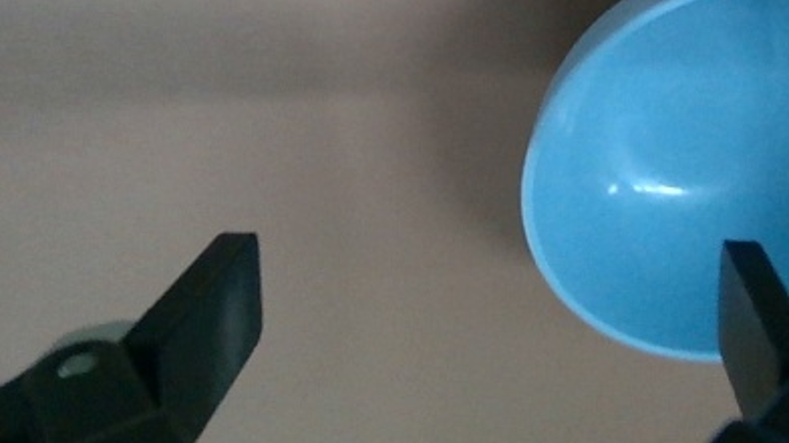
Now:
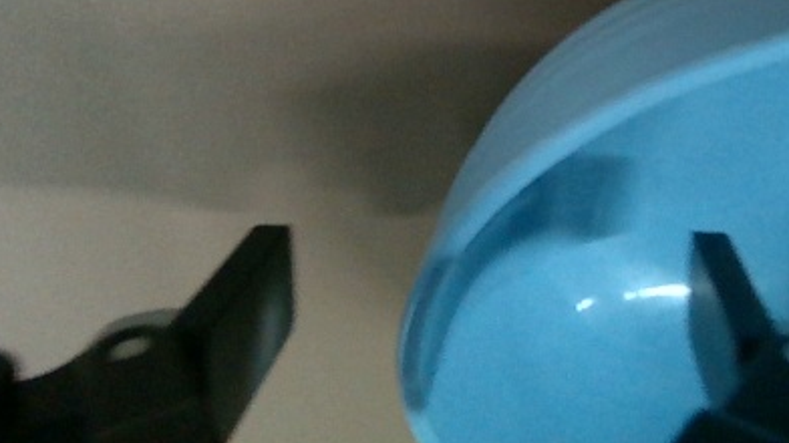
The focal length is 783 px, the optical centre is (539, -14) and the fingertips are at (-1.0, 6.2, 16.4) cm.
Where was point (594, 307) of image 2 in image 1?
[617, 191]
